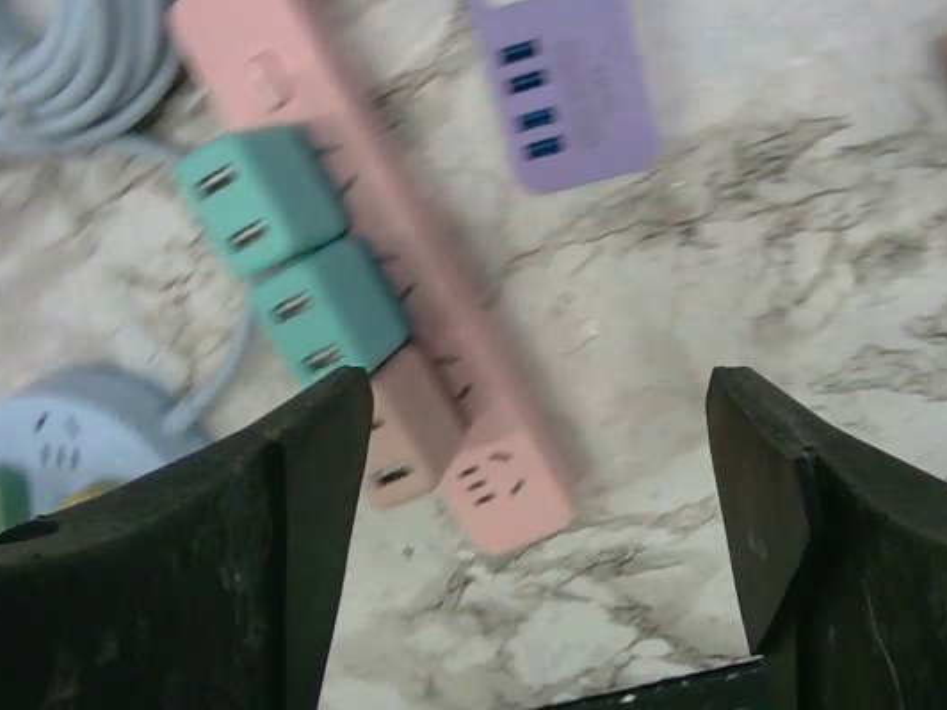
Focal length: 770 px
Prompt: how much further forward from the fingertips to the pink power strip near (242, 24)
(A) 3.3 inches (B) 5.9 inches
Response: B

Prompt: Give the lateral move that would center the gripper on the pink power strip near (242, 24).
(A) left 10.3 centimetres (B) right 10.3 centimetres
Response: A

